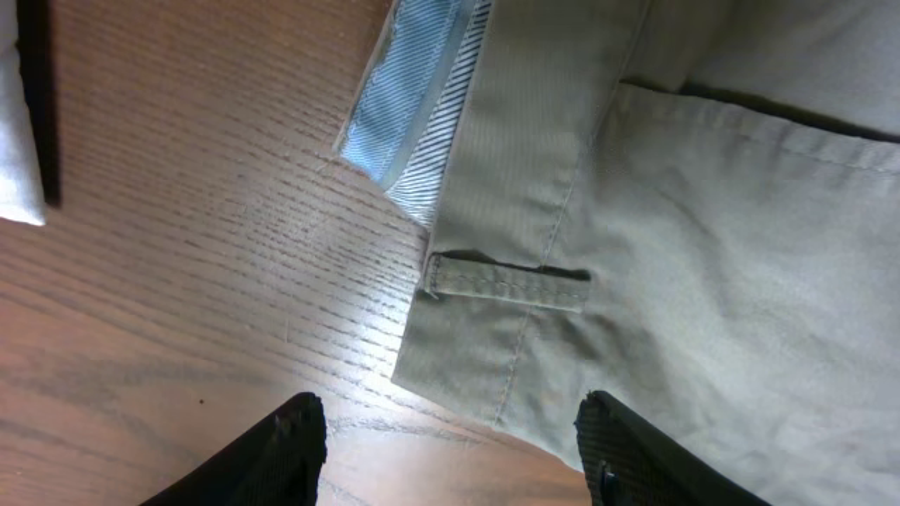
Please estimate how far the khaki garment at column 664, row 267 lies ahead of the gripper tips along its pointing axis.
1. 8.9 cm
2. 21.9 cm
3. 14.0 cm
1
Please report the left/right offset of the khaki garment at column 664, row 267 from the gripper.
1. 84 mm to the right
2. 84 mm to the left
1
